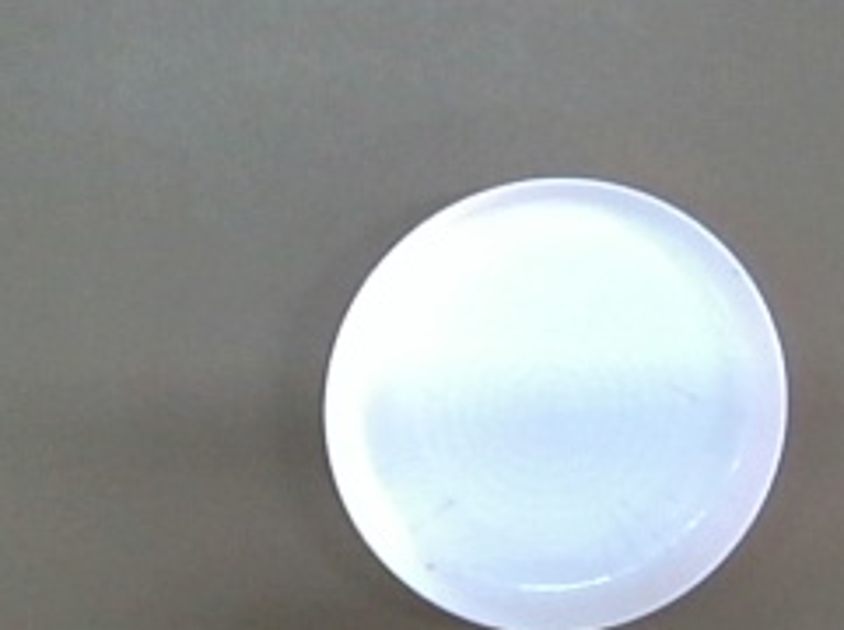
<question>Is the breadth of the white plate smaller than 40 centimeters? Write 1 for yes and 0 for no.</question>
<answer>1</answer>
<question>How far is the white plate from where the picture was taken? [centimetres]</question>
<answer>55.3 centimeters</answer>
